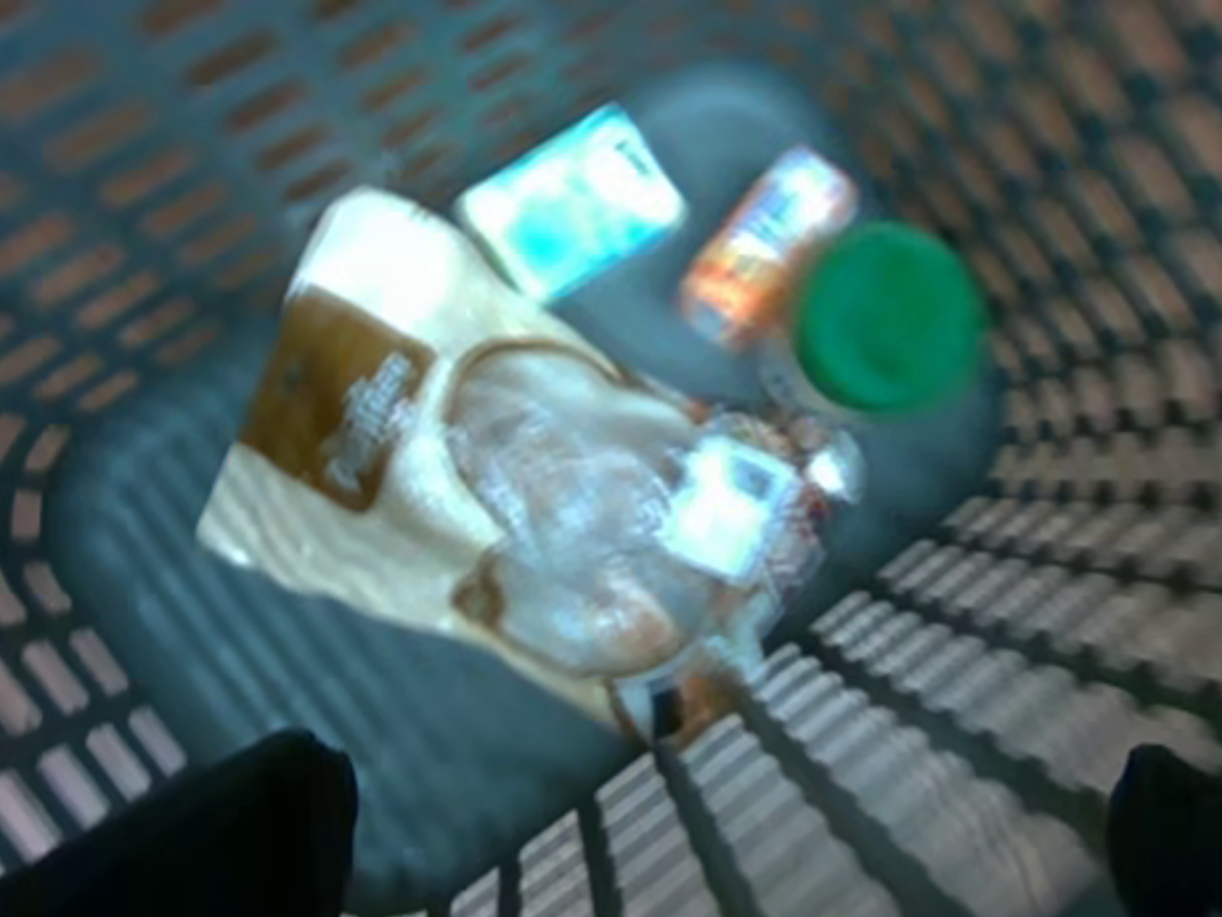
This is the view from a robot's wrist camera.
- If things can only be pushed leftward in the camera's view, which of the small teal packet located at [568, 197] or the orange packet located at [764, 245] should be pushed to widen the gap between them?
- the small teal packet
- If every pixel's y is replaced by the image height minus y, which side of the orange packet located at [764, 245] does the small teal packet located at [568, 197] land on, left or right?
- left
